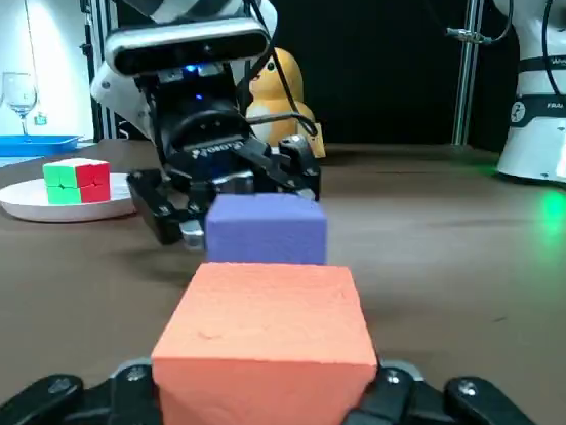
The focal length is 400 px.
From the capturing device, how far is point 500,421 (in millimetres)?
85

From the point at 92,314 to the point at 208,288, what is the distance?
0.456 ft

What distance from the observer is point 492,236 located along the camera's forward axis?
1.302 feet

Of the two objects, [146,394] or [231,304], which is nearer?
[146,394]

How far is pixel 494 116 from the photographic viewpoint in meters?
1.158

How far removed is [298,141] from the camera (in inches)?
11.93

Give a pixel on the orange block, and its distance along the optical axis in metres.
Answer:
[263, 318], 0.131 metres

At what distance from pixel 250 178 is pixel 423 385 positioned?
7.79 inches

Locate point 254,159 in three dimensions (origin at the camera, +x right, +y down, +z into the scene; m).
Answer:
(-0.020, -0.038, 0.286)

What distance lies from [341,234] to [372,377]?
29.3 centimetres

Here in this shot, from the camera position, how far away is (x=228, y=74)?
0.967ft

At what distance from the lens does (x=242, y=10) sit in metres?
0.367

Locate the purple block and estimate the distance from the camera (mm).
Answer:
(266,229), 199 mm

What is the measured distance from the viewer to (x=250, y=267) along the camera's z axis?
0.162m

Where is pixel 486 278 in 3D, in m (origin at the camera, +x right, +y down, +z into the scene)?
(0.157, 0.051, 0.302)

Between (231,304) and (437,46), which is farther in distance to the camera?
(437,46)

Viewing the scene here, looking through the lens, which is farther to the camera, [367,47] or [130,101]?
[367,47]

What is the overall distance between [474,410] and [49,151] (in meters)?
1.126

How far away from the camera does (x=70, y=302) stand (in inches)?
10.32
